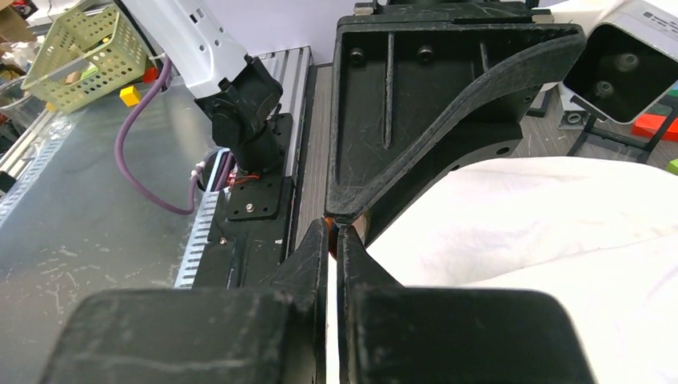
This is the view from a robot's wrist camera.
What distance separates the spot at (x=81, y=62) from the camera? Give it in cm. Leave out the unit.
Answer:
63
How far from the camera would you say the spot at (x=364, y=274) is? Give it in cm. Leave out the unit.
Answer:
9
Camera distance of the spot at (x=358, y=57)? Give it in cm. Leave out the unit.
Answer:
15
